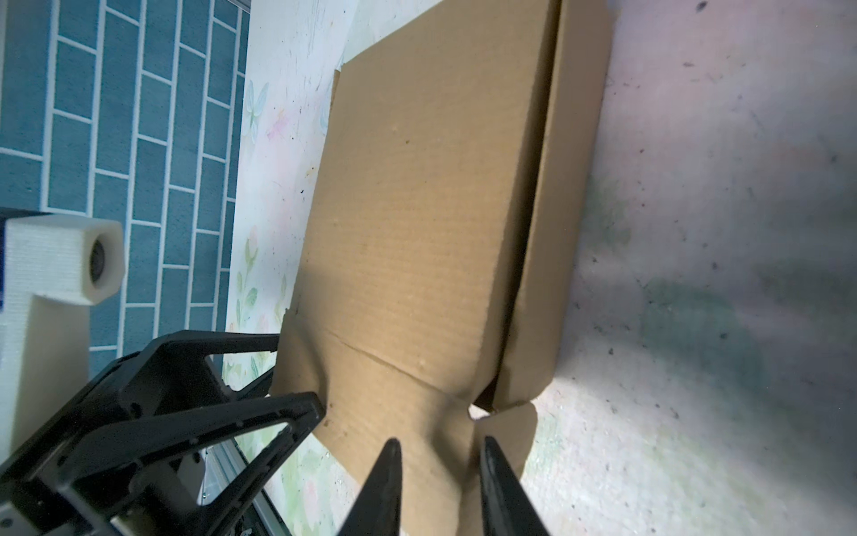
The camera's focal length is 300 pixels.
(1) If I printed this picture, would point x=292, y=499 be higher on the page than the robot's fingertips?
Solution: No.
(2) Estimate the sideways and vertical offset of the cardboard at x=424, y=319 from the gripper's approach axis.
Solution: 3 mm left and 28 mm up.
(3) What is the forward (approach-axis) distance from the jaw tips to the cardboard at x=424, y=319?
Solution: Approx. 28 mm.
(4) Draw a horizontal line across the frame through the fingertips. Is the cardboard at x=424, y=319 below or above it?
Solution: Above.
